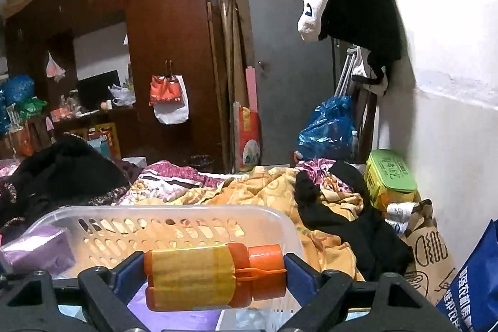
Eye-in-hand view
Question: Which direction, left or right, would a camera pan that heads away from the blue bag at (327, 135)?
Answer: left

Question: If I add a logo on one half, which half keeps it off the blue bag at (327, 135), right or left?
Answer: left

